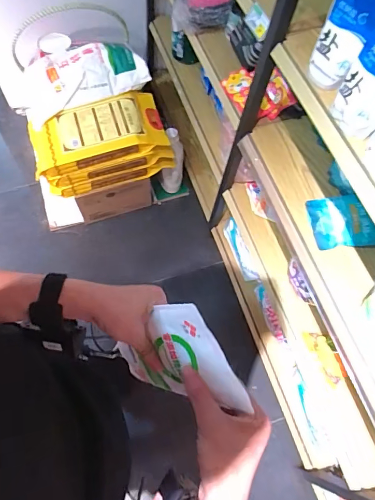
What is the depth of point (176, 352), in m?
0.446
